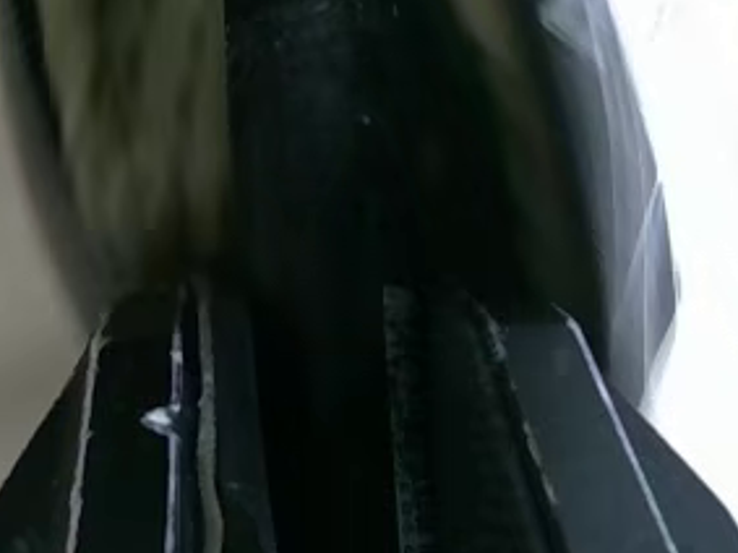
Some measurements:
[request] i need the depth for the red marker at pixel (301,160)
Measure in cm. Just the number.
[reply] 8.9
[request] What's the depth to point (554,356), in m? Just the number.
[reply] 0.077
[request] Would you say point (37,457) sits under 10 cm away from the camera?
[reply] Yep.
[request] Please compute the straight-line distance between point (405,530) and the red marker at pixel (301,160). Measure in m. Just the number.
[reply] 0.032
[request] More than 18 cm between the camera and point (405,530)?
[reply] Nope.
